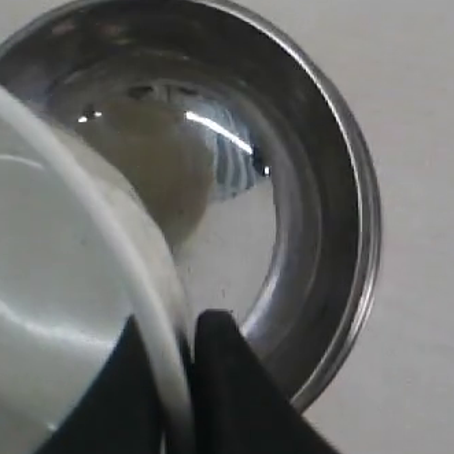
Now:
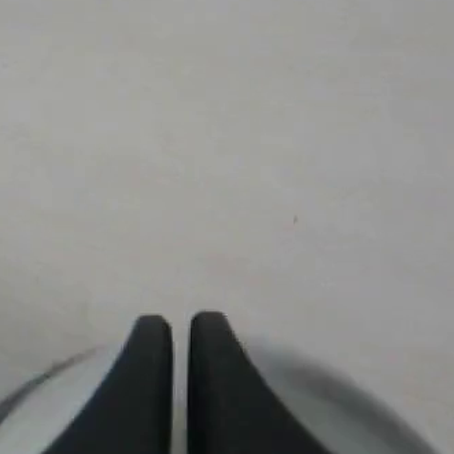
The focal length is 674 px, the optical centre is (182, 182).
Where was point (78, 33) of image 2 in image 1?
out of view
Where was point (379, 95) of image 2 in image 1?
out of view
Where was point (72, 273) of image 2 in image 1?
out of view
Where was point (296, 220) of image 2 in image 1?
out of view
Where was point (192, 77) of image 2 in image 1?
out of view
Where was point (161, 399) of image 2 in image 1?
on the gripper
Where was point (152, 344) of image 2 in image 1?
on the gripper
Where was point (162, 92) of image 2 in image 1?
out of view
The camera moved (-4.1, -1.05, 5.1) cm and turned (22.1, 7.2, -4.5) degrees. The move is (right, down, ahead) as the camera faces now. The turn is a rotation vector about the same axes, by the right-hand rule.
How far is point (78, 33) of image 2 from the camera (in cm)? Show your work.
Same point in image 1: out of view, so can't triangulate
Estimated depth ≈ 32.0 cm
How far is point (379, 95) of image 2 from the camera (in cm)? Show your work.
Same point in image 1: out of view, so can't triangulate
Estimated depth ≈ 26.7 cm
